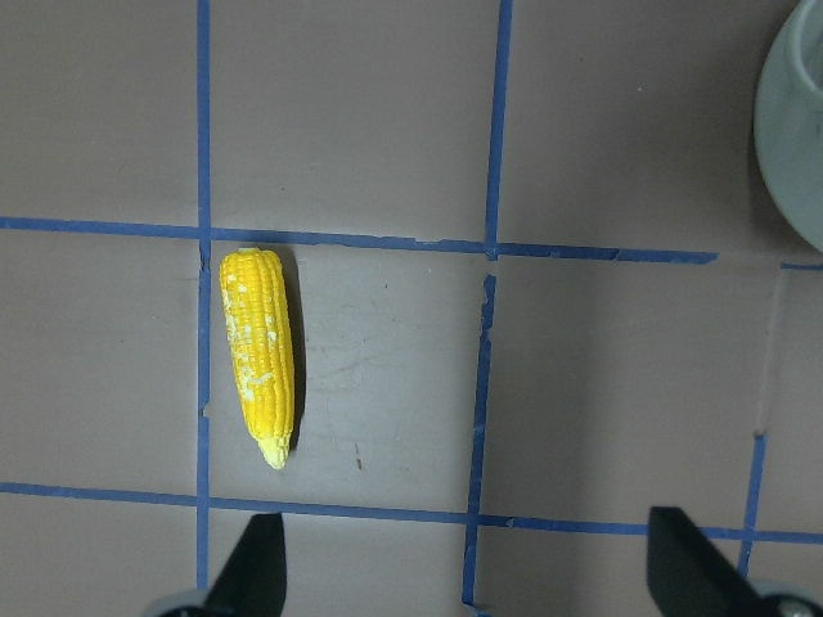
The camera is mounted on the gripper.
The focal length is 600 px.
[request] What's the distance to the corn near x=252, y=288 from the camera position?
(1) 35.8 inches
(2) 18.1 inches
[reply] (2) 18.1 inches
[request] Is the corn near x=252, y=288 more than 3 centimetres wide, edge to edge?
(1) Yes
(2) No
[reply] (1) Yes
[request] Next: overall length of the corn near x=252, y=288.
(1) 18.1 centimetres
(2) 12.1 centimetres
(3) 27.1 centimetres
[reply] (1) 18.1 centimetres
